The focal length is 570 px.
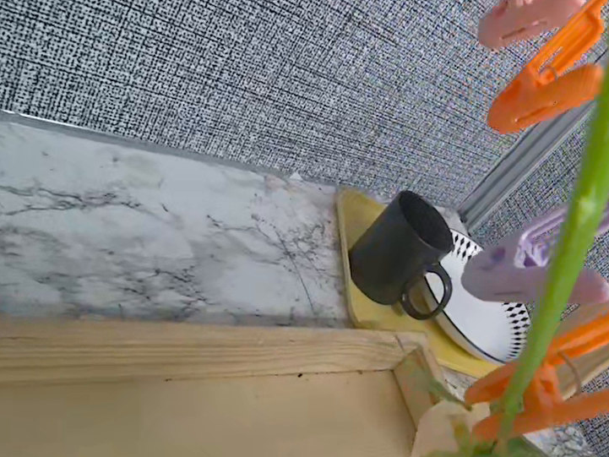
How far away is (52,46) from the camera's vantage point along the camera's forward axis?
20.69 inches

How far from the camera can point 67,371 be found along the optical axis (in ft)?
1.267

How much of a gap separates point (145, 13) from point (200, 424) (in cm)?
32.2

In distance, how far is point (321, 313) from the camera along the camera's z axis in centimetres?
56.6

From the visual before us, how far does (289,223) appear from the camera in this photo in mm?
630

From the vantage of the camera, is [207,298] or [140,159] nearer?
[207,298]

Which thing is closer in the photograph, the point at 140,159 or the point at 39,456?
the point at 39,456

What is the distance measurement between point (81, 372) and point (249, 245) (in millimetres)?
214

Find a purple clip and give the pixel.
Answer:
(511, 278)

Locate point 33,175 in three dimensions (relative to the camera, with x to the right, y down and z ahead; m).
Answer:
(-0.194, -0.033, 0.492)

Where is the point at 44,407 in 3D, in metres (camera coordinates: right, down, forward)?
(-0.150, 0.104, 0.378)

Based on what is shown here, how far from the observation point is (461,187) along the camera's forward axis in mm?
899

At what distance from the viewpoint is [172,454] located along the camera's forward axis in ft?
1.304

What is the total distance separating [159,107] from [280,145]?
14.4cm

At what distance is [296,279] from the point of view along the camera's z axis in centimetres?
58.0

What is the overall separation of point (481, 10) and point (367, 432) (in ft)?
1.525

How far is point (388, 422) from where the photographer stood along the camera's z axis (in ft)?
1.688

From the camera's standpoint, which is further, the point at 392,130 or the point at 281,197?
the point at 392,130
